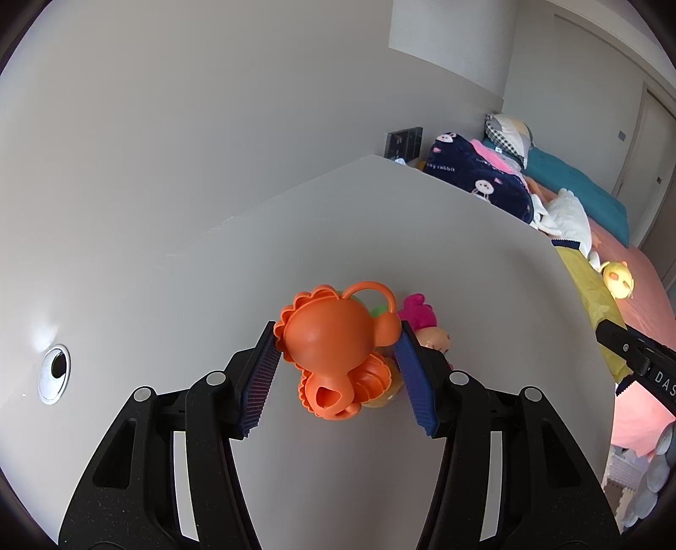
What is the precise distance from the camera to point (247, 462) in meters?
0.118

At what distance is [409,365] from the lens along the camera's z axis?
9.3 cm

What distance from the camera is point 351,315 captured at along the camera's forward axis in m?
0.098

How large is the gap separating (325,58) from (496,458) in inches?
17.36

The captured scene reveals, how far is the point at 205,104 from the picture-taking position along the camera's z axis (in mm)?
185

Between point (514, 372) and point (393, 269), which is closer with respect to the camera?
point (514, 372)

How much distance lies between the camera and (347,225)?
0.292m

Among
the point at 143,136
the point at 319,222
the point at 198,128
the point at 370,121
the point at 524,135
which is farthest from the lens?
the point at 524,135

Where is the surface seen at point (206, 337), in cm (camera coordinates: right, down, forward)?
(-10.1, 5.2, 17.6)

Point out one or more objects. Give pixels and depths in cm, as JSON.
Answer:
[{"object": "orange toy", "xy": [333, 338], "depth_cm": 9.5}, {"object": "pink doll", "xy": [422, 321], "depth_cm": 16.5}, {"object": "desk", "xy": [422, 236], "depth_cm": 28.8}]

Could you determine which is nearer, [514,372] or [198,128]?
[514,372]

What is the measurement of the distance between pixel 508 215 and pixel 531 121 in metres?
2.647

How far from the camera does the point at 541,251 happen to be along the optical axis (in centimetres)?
29.6

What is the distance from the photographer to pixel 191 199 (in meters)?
0.232

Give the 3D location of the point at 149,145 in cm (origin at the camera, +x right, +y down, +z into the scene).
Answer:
(-16.6, -10.8, 16.4)

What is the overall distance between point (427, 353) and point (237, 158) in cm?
26.7

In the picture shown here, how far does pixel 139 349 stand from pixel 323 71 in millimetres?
366

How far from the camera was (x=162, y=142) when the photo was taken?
173mm
